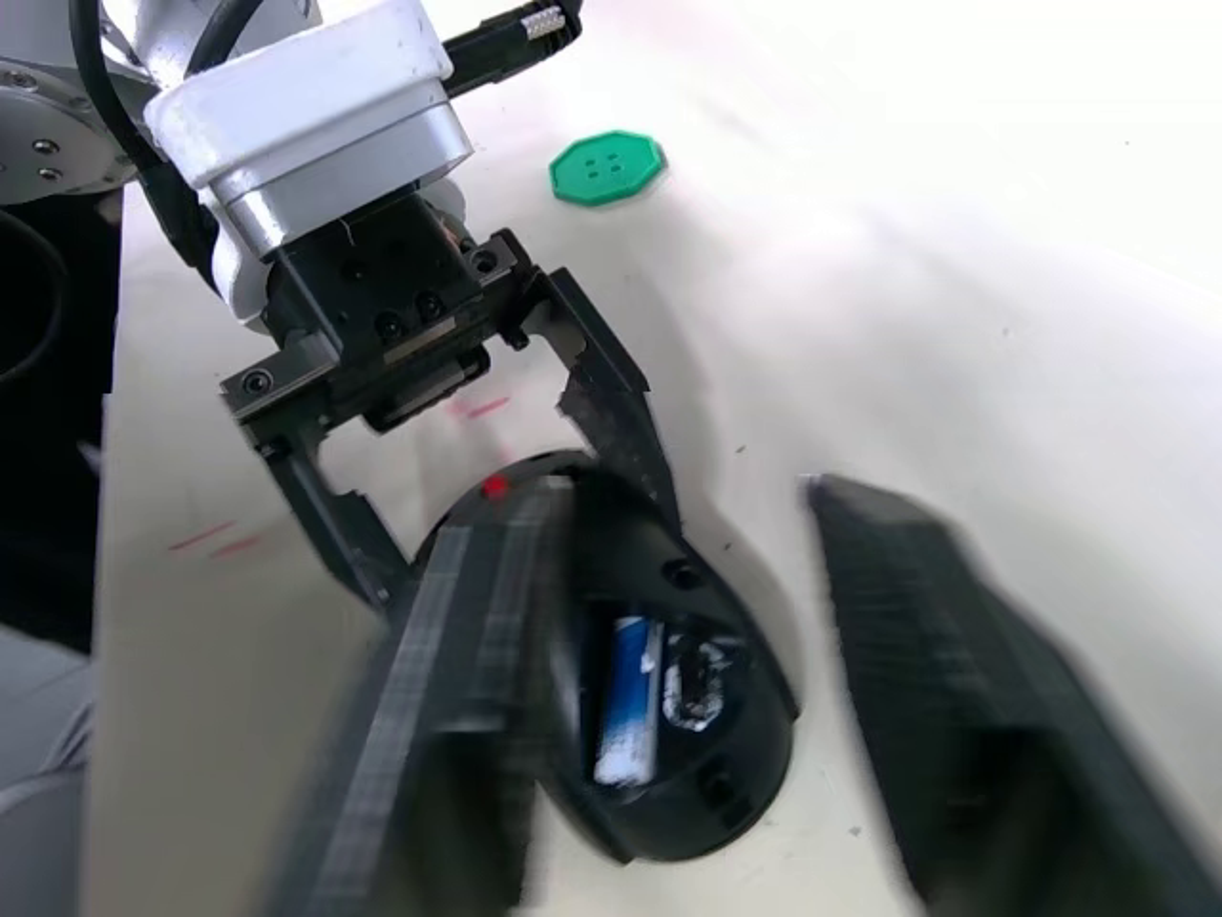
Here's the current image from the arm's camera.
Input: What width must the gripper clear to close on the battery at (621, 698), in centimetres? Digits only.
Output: 1.1
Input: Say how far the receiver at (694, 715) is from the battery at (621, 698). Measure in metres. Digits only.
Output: 0.016
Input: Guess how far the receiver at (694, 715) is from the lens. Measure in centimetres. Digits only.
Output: 15.3
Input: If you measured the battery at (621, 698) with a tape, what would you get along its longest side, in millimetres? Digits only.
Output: 34
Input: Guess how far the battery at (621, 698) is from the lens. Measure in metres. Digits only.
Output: 0.157
